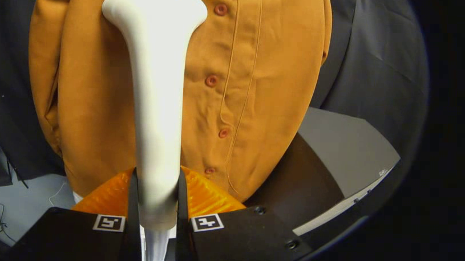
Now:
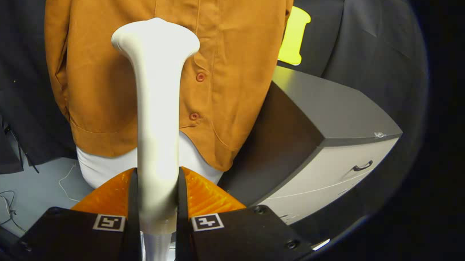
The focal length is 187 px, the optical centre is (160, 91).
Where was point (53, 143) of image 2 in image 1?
[42, 160]
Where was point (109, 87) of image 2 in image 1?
[112, 141]
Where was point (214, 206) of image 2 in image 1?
on the gripper
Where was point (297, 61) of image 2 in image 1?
hidden
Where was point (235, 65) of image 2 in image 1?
[263, 117]
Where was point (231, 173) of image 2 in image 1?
hidden
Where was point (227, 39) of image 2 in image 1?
[258, 89]
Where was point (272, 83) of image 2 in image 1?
[296, 134]
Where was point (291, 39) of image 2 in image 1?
hidden
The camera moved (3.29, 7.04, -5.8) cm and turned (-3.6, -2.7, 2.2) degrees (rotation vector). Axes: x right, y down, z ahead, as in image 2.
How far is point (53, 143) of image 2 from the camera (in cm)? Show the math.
Same point in image 1: (42, 160)
Lens distortion: too large to triangulate
Depth by eye ≈ 97.9 cm
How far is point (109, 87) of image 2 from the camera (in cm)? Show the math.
Same point in image 1: (112, 141)
Lens distortion: too large to triangulate
Depth by eye ≈ 29.5 cm
